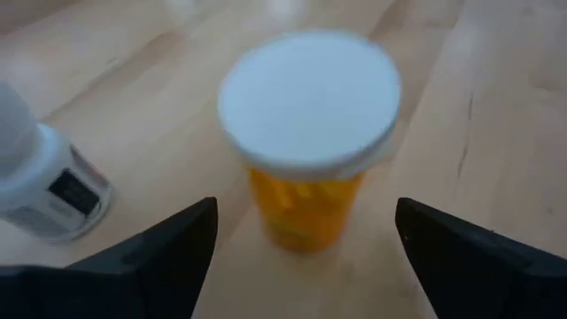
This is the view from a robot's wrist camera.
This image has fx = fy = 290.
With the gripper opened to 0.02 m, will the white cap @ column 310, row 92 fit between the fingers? no
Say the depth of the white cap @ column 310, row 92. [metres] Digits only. 0.070
